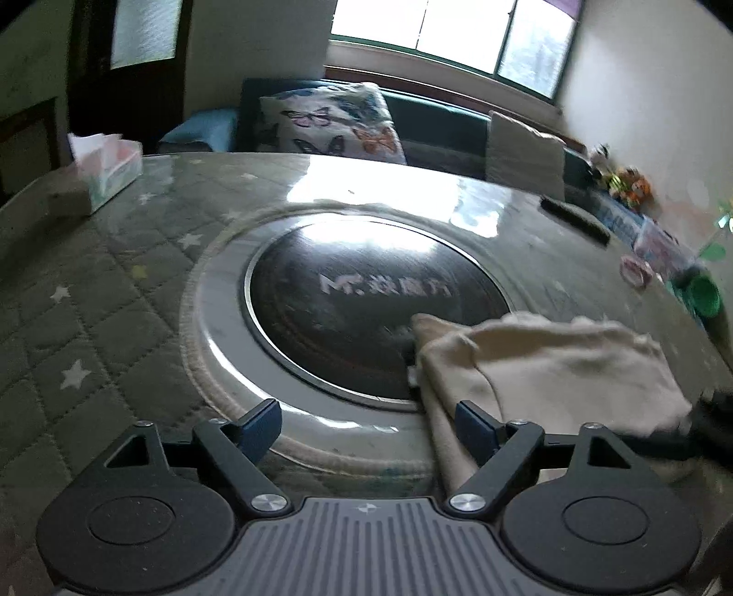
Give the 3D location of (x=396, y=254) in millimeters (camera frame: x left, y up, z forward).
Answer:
(-27, 65, 322)

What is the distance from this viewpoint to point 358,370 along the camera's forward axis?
214 millimetres

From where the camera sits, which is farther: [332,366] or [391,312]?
[391,312]

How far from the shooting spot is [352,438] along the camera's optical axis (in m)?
0.175

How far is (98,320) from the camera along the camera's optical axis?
0.186 meters

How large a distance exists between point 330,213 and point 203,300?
0.606ft

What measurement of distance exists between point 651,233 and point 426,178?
1726mm

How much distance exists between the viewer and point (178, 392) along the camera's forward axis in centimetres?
16.8

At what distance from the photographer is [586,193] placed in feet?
6.309

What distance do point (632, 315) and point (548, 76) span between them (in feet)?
9.982

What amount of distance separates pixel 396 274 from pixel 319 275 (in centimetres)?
6.8

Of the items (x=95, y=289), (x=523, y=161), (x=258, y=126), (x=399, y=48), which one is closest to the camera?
(x=95, y=289)

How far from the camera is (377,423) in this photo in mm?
186

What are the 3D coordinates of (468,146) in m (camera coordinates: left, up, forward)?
(-0.580, 1.025, 1.733)

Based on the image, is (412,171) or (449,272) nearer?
(449,272)

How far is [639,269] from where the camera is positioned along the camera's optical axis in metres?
0.451

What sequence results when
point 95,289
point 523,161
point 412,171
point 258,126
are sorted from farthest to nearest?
point 523,161 → point 258,126 → point 412,171 → point 95,289

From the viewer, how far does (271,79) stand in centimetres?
137.3

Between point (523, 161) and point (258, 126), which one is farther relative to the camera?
point (523, 161)

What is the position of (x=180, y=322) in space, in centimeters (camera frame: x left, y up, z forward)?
(12.7, 0.0, 20.4)

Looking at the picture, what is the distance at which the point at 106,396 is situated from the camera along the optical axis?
0.150 metres

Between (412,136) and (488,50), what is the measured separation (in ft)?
4.632

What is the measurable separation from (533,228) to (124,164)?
0.584 metres
